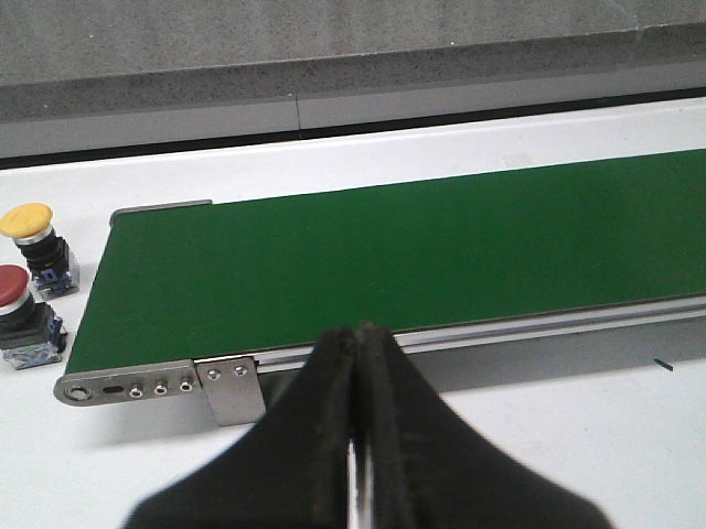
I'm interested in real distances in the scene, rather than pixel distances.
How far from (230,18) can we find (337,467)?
2.189ft

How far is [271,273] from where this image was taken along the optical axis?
0.37 m

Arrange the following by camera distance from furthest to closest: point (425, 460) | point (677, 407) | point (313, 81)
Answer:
point (313, 81) → point (677, 407) → point (425, 460)

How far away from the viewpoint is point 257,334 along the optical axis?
12.98 inches

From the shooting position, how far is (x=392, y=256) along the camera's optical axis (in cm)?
37.7

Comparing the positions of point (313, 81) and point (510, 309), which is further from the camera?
point (313, 81)

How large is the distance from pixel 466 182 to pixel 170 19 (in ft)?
1.44

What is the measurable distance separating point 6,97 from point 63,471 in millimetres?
392

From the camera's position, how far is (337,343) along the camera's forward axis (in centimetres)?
10.6

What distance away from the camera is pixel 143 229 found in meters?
0.41

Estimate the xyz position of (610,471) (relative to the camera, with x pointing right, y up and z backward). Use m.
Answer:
(0.154, -0.138, -0.327)

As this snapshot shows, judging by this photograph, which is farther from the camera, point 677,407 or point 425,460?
point 677,407

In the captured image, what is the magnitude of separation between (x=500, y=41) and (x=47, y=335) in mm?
499

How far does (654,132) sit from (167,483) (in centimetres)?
59.2

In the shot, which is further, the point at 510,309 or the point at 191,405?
the point at 191,405

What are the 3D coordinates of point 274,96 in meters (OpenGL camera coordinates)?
(-0.086, 0.154, -0.582)

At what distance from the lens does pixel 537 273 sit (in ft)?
1.17

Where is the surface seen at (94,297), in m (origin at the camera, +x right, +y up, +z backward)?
(-0.170, -0.037, -0.358)

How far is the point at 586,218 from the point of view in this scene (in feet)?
1.30

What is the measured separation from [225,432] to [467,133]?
420 millimetres

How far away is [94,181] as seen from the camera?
57.5cm

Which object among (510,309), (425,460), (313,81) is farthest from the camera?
(313,81)

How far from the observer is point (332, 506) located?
6.2cm
